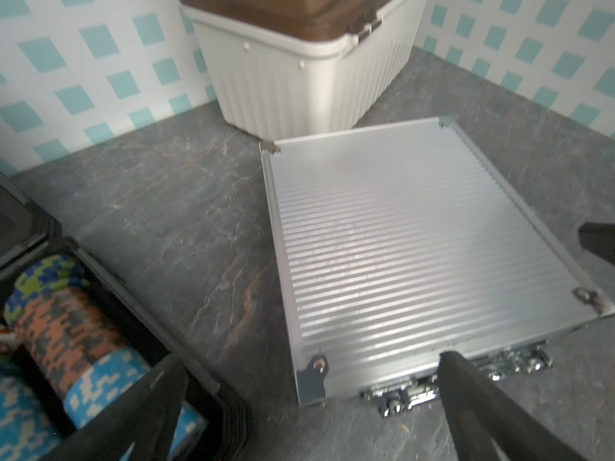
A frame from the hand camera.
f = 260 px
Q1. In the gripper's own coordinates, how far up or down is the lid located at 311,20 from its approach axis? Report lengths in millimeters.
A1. up 130 millimetres

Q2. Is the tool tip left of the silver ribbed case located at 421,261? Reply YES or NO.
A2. YES

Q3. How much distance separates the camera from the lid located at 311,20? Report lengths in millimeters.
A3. 202 millimetres

